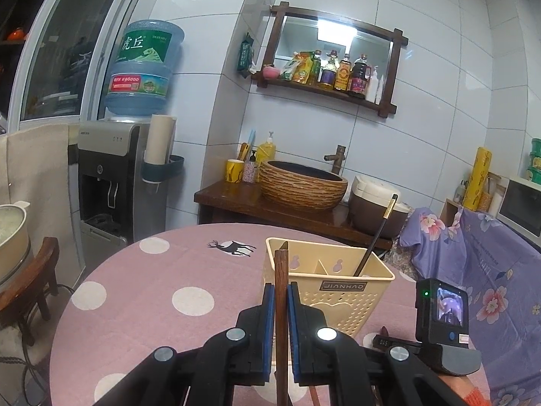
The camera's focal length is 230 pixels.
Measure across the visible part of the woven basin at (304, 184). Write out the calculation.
Physical size ≈ 35.0 cm
Edges: (258, 176), (342, 198)
Apparent size = √((342 − 258)² + (198 − 176)²) = 87 px
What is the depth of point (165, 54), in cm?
58.0
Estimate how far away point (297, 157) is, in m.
1.210
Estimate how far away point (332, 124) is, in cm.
112.1
